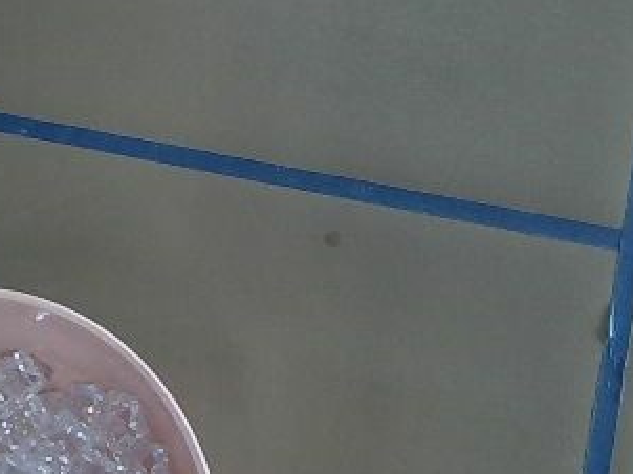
Find the distance between pixel [128, 256] and the camera. (Unit: cm) Reply in plain English.
Answer: Pixel [128, 256] has a depth from the camera of 45.6 centimetres.
Find the distance between pixel [613, 345] and the camera. (Unit: cm) Reply in plain English.
Answer: Pixel [613, 345] has a depth from the camera of 44.1 centimetres.
Find the distance between pixel [606, 185] and the camera. (Unit: cm) Reply in plain English.
Answer: Pixel [606, 185] has a depth from the camera of 45.9 centimetres.
